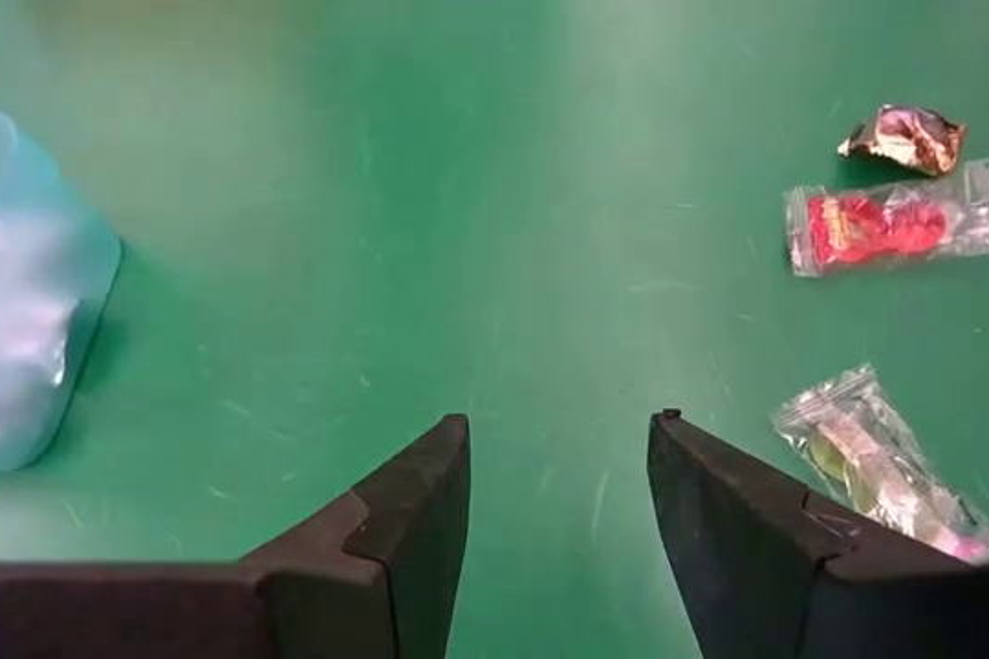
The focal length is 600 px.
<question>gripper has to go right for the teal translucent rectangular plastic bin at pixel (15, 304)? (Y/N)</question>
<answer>N</answer>
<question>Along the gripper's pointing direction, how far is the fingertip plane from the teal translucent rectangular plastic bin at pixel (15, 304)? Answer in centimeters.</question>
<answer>10.2 centimeters forward.</answer>
